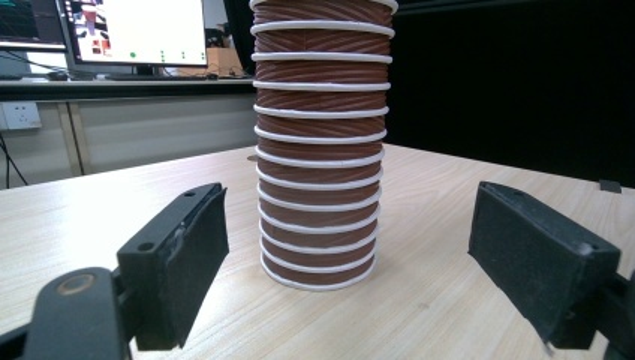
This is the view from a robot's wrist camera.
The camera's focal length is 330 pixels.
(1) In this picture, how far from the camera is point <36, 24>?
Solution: 1.300 m.
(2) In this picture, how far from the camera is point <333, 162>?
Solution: 0.186 m.
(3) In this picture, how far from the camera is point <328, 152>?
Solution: 0.186 m.
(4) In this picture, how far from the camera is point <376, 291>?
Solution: 0.214 m.
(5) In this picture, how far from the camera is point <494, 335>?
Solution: 0.179 m.
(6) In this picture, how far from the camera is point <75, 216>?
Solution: 0.316 m.
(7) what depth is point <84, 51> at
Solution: 1.409 m.
